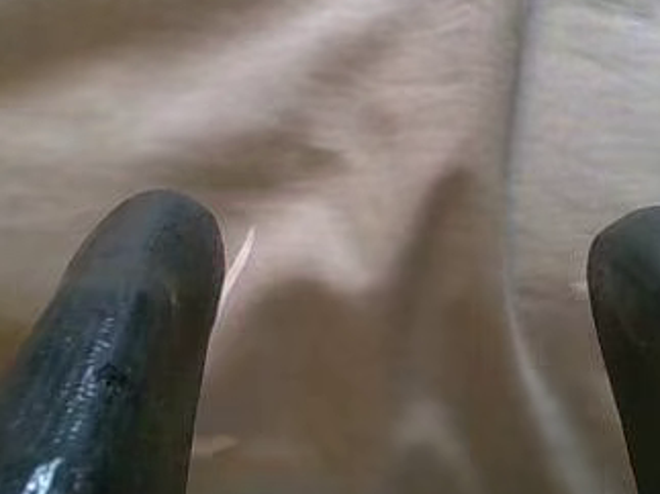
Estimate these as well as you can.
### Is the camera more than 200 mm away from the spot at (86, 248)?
No

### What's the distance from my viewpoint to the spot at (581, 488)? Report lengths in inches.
8.5 in

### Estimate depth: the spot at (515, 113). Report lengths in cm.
21.7 cm

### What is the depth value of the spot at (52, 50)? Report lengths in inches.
8.1 in

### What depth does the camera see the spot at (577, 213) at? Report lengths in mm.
213 mm

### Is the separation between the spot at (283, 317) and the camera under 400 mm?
Yes

